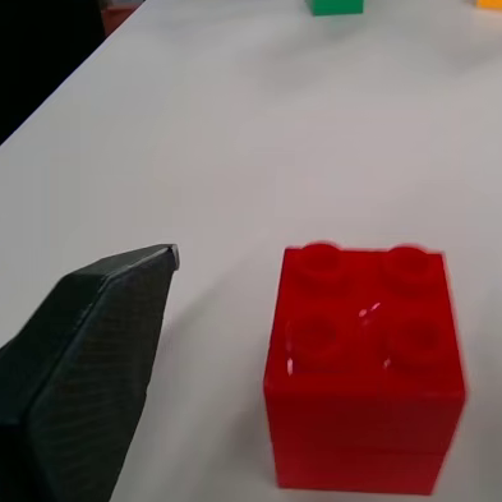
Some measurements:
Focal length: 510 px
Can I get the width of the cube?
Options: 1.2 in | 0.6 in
1.2 in
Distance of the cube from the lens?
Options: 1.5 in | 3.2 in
3.2 in
